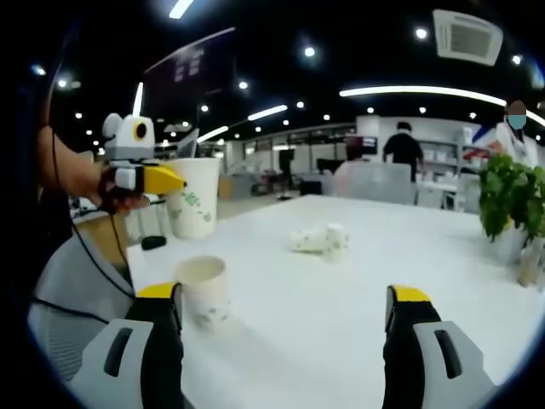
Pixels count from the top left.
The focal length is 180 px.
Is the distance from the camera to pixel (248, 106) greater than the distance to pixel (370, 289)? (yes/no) yes
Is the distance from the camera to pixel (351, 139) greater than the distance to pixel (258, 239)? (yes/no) yes
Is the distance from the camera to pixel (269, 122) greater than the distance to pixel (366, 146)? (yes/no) yes
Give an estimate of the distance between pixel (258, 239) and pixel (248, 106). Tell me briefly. Best guess: 4.84 m.
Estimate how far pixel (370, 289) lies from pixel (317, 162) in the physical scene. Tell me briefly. approx 4.99 m
